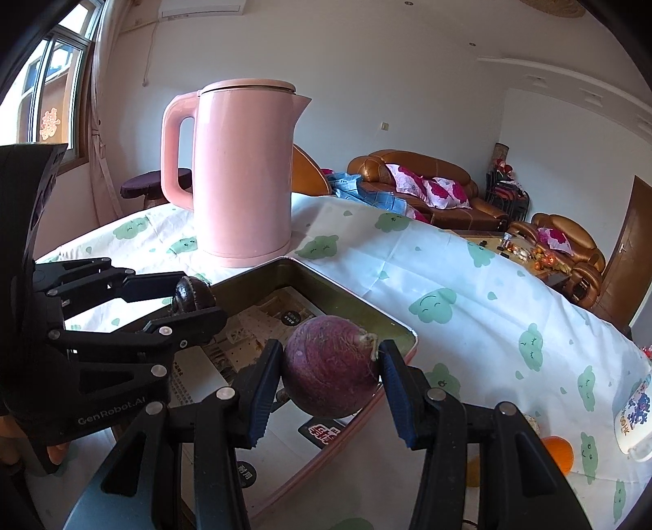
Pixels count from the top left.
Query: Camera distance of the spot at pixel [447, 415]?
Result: Roughly 0.062 m.
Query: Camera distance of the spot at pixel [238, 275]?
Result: Roughly 0.203 m.
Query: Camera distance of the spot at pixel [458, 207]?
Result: Roughly 2.462 m.
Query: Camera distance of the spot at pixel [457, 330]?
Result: Roughly 0.246 m.
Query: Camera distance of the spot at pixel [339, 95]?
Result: Roughly 2.016 m.
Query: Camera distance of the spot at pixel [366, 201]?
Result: Roughly 1.319 m.
